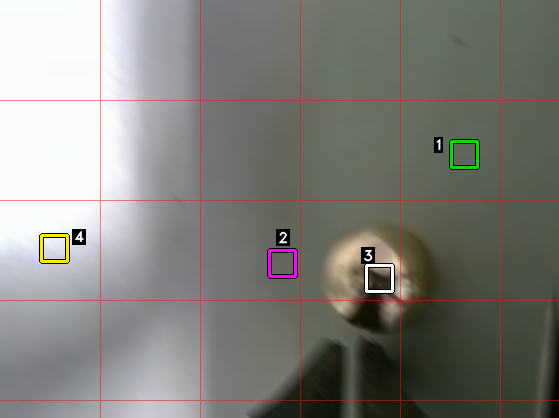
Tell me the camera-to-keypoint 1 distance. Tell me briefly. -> Maybe 12.9cm.
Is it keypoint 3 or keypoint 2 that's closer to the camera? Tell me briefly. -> Pretty sure it's keypoint 3.
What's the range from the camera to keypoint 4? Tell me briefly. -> Maybe 15.4cm.
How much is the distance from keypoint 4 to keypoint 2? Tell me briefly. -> Estimated: 6.5cm.
